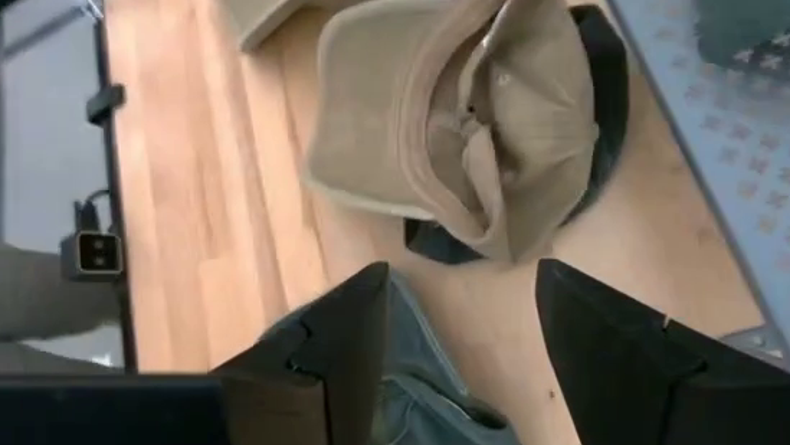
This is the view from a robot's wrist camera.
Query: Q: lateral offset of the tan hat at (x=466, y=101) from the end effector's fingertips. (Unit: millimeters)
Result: 26 mm right
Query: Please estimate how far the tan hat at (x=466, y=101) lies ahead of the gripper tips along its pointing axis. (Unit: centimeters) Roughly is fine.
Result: 24 cm
